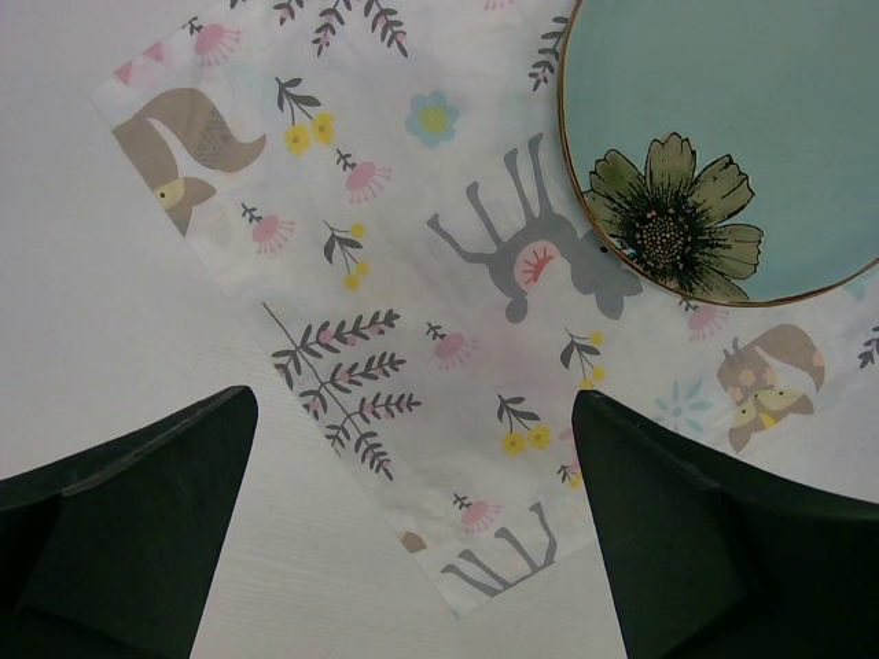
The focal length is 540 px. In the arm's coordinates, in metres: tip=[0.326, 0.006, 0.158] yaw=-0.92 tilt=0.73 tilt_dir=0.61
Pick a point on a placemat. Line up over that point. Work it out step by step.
Placemat: at (411, 276)
Where the gripper would land: (414, 328)
Error right in the image ≈ -0.002 m
Error up in the image ≈ 0.028 m
Image right, in the arm's axes = (cos(yaw), sin(yaw)) = (cos(-0.92), sin(-0.92)) = (0.606, -0.796)
Image up, in the arm's axes = (-sin(yaw), cos(yaw)) = (0.796, 0.606)
Move = error right × image right + error up × image up = -0.002 × (0.606, -0.796) + 0.028 × (0.796, 0.606) = (0.021, 0.019) m
New position = tip + move = (0.326, 0.006) + (0.021, 0.019) = (0.347, 0.025) m
Distance to move = √(0.021² + 0.019²) = 0.028 m
Already lined up (within 0.02 m)? 0.028 ≥ 0.02, so no
